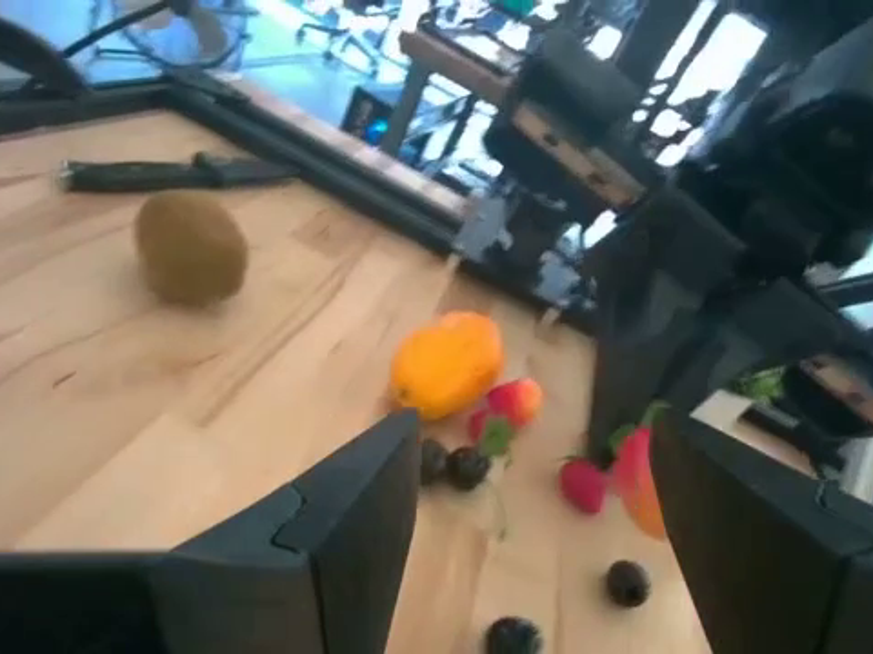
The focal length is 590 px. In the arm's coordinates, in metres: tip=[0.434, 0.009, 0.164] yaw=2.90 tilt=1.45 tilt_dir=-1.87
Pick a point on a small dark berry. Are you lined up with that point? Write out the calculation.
Small dark berry: pixel (628, 582)
Going straight down, the gripper lands: below the image
Error right in the image: about 0.144 m
Error up in the image: about 0.129 m
Image right, in the arm's axes = (cos(yaw), sin(yaw)) = (cos(2.90), sin(2.90)) = (-0.971, 0.239)
Image up, in the arm's axes = (-sin(yaw), cos(yaw)) = (-0.239, -0.971)
Move = error right * image right + error up * image up = 0.144 * (-0.971, 0.239) + 0.129 * (-0.239, -0.971) = (-0.171, -0.091) m
New position = tip + move = (0.434, 0.009) + (-0.171, -0.091) = (0.263, -0.082) m
Distance to move = sqrt((-0.171)^2 + (-0.091)^2) = 0.194 m
Lined up (within 0.02 m)? 0.194 >= 0.02, so no
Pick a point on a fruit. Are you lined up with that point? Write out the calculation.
Fruit: pixel (450, 355)
Going straight down, the gripper lands: below the image
Error right in the image: about 0.017 m
Error up in the image: about 0.226 m
Image right, in the arm's axes = (cos(yaw), sin(yaw)) = (cos(2.90), sin(2.90)) = (-0.971, 0.239)
Image up, in the arm's axes = (-sin(yaw), cos(yaw)) = (-0.239, -0.971)
Move = error right * image right + error up * image up = 0.017 * (-0.971, 0.239) + 0.226 * (-0.239, -0.971) = (-0.071, -0.215) m
New position = tip + move = (0.434, 0.009) + (-0.071, -0.215) = (0.363, -0.206) m
Distance to move = sqrt((-0.071)^2 + (-0.215)^2) = 0.226 m
Lined up (within 0.02 m)? 0.226 >= 0.02, so no
